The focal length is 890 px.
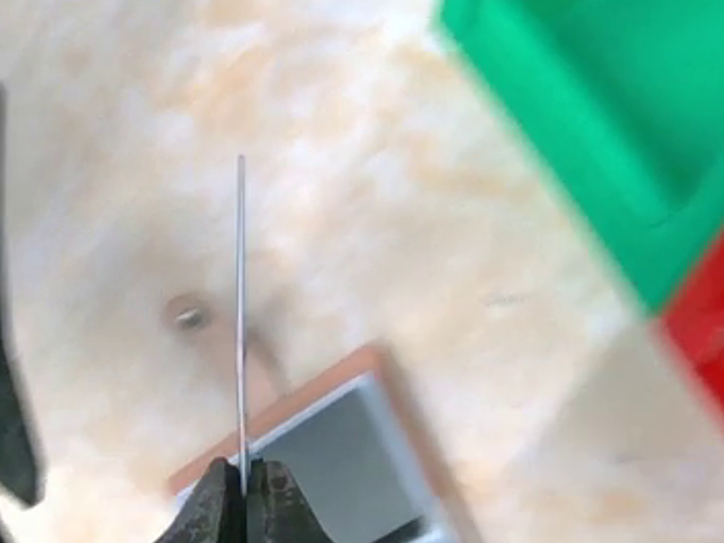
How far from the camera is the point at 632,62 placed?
0.945 feet

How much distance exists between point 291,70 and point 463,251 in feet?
0.37

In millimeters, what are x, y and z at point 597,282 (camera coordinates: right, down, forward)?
(71, 4, 278)

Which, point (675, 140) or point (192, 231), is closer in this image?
point (675, 140)

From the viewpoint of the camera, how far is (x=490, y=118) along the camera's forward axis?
31.1 centimetres

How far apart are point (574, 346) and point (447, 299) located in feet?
0.15

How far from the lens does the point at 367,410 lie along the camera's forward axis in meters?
0.29

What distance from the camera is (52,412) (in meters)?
0.39

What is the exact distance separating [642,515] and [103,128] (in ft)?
0.95

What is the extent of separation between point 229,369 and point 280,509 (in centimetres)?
23.2

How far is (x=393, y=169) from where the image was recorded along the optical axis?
325 mm

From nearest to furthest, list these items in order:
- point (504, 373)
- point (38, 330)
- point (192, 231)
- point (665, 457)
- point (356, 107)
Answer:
point (665, 457) → point (504, 373) → point (356, 107) → point (192, 231) → point (38, 330)

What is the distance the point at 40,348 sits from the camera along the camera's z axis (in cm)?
40.0

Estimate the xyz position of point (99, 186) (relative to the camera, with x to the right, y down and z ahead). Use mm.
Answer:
(-121, -39, 405)

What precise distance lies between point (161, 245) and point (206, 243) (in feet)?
0.08

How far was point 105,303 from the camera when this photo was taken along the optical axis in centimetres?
38.5

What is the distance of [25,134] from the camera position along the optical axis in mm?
443

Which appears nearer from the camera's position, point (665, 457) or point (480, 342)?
point (665, 457)

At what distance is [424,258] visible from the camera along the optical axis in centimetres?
31.0

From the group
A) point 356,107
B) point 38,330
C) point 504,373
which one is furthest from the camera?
point 38,330

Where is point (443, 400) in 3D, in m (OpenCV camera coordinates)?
(0.026, 0.042, 0.293)

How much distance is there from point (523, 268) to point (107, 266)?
19.1 cm

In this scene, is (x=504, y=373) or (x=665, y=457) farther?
(x=504, y=373)
